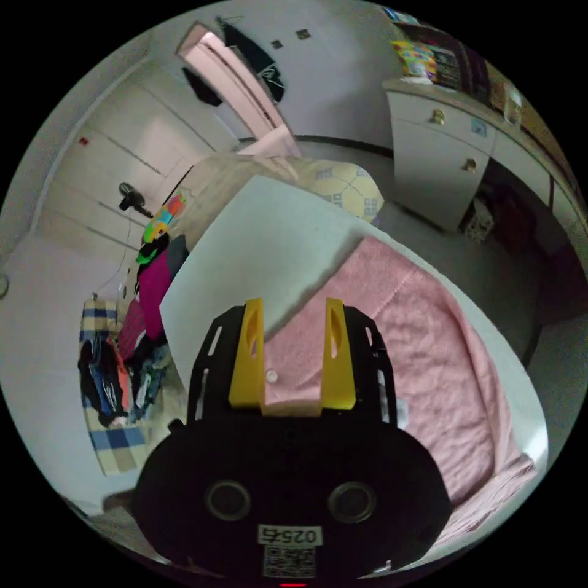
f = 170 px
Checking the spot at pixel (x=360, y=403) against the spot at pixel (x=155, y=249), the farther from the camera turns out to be the spot at pixel (x=155, y=249).
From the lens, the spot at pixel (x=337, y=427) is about 4.3 cm away.
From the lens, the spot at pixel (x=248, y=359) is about 7.4 cm away.
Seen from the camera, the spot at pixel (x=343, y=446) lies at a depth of 3.8 cm.
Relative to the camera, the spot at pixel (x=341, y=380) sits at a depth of 6.4 cm.
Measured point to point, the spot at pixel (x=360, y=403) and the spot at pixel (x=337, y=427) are 1.7 cm apart.
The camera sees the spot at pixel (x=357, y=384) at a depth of 6.3 cm.
